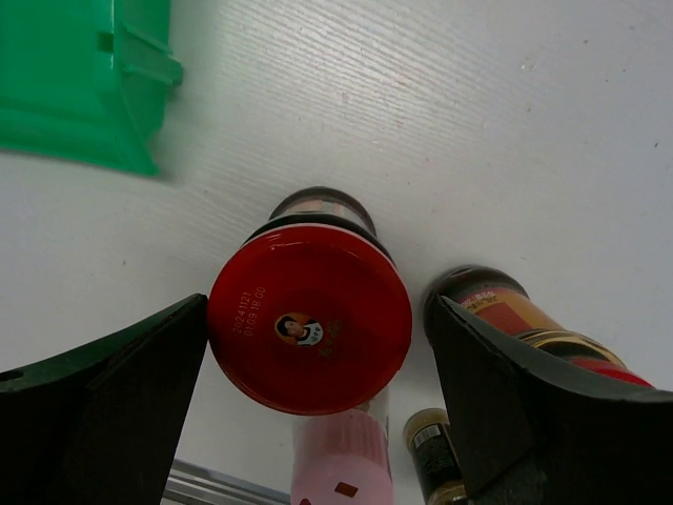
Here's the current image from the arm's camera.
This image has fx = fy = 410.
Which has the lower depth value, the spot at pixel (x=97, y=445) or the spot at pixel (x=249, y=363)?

spot at pixel (x=97, y=445)

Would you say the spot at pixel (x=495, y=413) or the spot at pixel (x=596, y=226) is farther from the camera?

spot at pixel (x=596, y=226)

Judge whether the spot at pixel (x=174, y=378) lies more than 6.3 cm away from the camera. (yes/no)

Yes

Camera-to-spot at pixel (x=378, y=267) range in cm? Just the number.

12.5

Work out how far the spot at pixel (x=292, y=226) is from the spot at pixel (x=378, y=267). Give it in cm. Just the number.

2.9

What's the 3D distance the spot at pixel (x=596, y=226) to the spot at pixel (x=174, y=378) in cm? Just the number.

26.0

